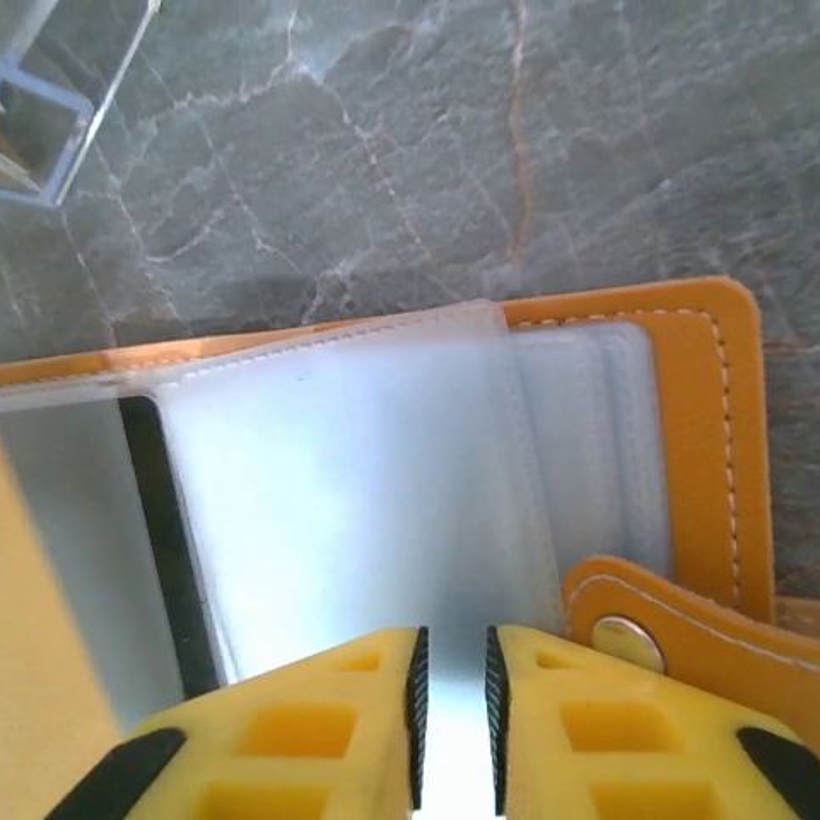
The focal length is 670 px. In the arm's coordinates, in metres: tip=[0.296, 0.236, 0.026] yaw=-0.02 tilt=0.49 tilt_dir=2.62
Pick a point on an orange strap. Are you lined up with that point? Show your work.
Orange strap: at (757, 658)
Going straight down, the gripper lands at: (458, 655)
Error right in the picture ≈ 0.038 m
Error up in the picture ≈ 0.014 m
Picture right, in the arm's axes = (cos(yaw), sin(yaw)) = (cos(-0.02), sin(-0.02)) = (1.000, -0.020)
Picture up, in the arm's axes = (-sin(yaw), cos(yaw)) = (0.020, 1.000)
Move = error right · picture right + error up · picture up = 0.038 · (1.000, -0.020) + 0.014 · (0.020, 1.000) = (0.038, 0.013) m
Goal = tip + move = (0.296, 0.236) + (0.038, 0.013) = (0.334, 0.249) m
Distance to move = √(0.038² + 0.013²) = 0.040 m
Lined up (within 0.02 m)? 0.040 ≥ 0.02, so no
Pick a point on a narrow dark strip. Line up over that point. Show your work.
Narrow dark strip: at (161, 547)
Going straight down, the gripper lands at: (458, 655)
Error right in the picture ≈ -0.054 m
Error up in the picture ≈ 0.007 m
Picture right, in the arm's axes = (cos(yaw), sin(yaw)) = (cos(-0.02), sin(-0.02)) = (1.000, -0.020)
Picture up, in the arm's axes = (-sin(yaw), cos(yaw)) = (0.020, 1.000)
Move = error right · picture right + error up · picture up = -0.054 · (1.000, -0.020) + 0.007 · (0.020, 1.000) = (-0.054, 0.008) m
Goal = tip + move = (0.296, 0.236) + (-0.054, 0.008) = (0.242, 0.244) m
Distance to move = √((-0.054)² + 0.008²) = 0.055 m
Lined up to begin with (within 0.02 m)? 0.055 ≥ 0.02, so no
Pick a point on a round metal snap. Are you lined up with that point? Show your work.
Round metal snap: at (636, 641)
Going straight down, the gripper lands at: (458, 655)
Error right in the picture ≈ 0.025 m
Error up in the picture ≈ 0.011 m
Picture right, in the arm's axes = (cos(yaw), sin(yaw)) = (cos(-0.02), sin(-0.02)) = (1.000, -0.020)
Picture up, in the arm's axes = (-sin(yaw), cos(yaw)) = (0.020, 1.000)
Move = error right · picture right + error up · picture up = 0.025 · (1.000, -0.020) + 0.011 · (0.020, 1.000) = (0.025, 0.010) m
Goal = tip + move = (0.296, 0.236) + (0.025, 0.010) = (0.321, 0.246) m
Distance to move = √(0.025² + 0.010²) = 0.027 m
Lined up (within 0.02 m)? 0.027 ≥ 0.02, so no
